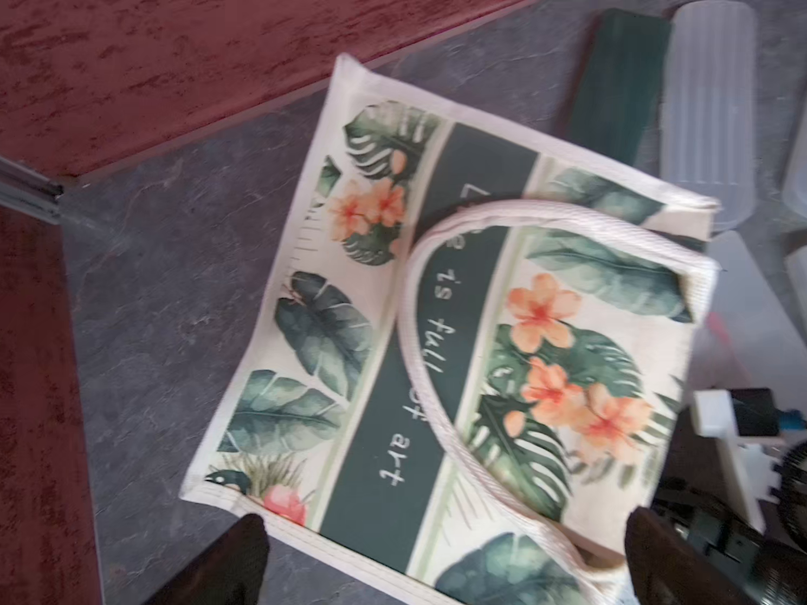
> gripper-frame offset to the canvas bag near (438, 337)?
5 millimeters to the left; 24 millimeters down; 139 millimeters forward
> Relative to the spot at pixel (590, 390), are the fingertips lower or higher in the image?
lower
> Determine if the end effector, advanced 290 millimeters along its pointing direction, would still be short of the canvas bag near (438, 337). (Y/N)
N
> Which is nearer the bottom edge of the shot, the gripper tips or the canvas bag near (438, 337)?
the gripper tips
